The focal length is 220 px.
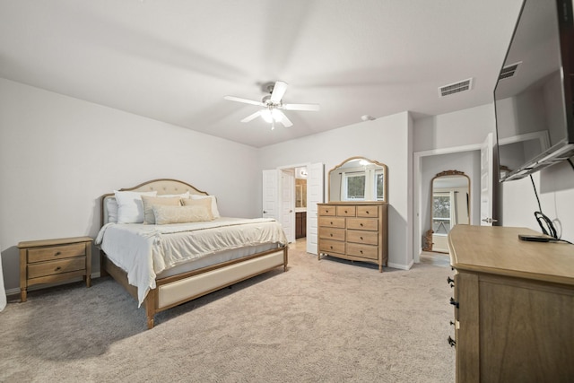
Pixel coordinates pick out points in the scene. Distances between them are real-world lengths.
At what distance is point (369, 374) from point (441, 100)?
11.5 ft

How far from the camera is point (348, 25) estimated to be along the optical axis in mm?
1830

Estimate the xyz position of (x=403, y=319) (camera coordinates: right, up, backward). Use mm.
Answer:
(1097, -1211, -2064)

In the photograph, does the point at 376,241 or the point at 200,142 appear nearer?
the point at 376,241

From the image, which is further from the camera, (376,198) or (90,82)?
(376,198)

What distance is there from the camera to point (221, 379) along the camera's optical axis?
139 cm

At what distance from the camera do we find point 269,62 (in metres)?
2.29

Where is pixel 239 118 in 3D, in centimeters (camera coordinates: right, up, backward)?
(-86, 130, -390)

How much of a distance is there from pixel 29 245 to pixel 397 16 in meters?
4.38

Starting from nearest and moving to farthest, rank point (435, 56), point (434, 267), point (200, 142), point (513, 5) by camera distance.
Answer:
1. point (513, 5)
2. point (435, 56)
3. point (434, 267)
4. point (200, 142)

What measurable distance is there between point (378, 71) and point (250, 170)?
13.0 feet

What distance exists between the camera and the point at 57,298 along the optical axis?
8.34ft

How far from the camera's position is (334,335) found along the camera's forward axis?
183 cm

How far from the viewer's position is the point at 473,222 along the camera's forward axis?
4.26 meters

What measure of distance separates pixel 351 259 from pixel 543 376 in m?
3.21

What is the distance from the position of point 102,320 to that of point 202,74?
2.73 m

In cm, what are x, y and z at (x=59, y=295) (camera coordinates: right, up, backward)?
(-272, -124, -262)

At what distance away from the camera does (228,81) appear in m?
2.66

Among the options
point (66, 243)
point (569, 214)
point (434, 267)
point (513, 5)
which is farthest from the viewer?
point (434, 267)

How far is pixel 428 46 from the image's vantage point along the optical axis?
206cm

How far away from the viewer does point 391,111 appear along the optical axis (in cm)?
360

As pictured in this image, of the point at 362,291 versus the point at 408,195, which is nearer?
the point at 362,291

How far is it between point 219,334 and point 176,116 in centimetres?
346
